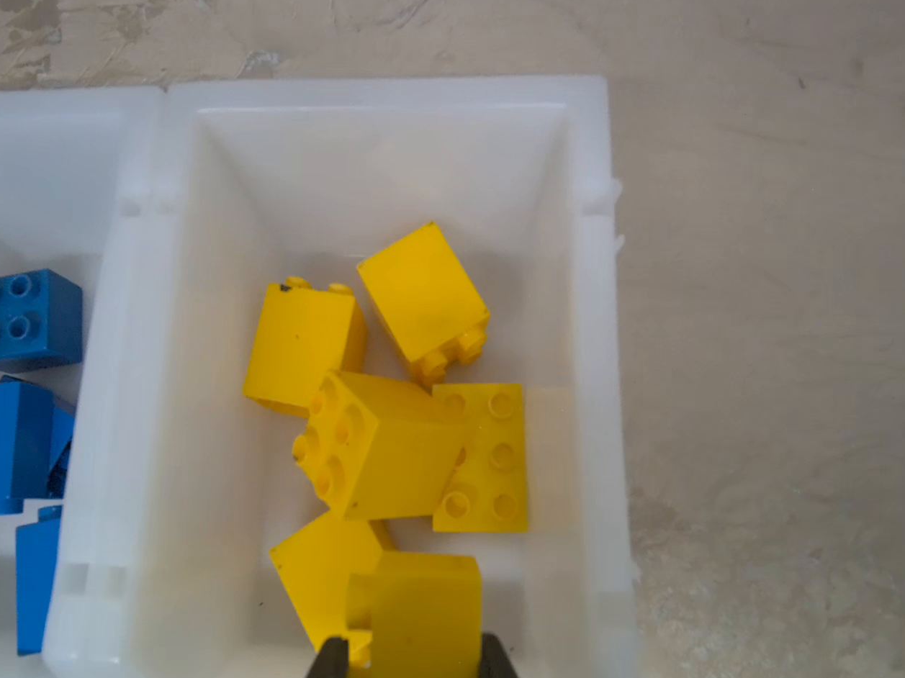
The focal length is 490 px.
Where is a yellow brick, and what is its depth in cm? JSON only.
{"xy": [425, 297], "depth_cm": 16.6}
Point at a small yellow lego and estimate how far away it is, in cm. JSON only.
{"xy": [310, 333], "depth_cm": 16.3}
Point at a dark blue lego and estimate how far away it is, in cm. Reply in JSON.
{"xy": [26, 309], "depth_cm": 18.9}
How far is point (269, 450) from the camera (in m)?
0.187
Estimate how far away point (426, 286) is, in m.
0.167
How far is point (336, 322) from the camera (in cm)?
16.3
